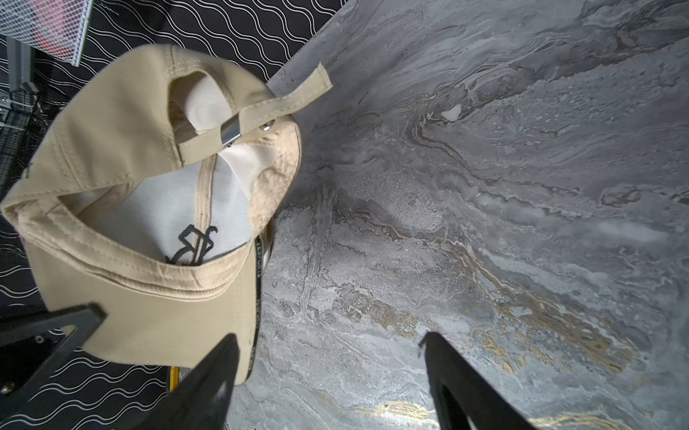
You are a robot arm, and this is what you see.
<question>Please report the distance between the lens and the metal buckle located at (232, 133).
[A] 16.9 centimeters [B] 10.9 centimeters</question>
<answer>A</answer>
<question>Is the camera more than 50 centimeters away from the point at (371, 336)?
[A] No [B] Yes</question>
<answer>A</answer>
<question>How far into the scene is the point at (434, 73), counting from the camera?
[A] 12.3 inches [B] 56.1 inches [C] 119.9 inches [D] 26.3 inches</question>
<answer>A</answer>
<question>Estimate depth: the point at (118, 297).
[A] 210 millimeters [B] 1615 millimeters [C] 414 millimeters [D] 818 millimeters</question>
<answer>A</answer>
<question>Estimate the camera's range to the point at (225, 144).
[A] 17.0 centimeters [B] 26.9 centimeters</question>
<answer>A</answer>
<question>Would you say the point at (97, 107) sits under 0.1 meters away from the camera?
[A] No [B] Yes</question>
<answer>A</answer>
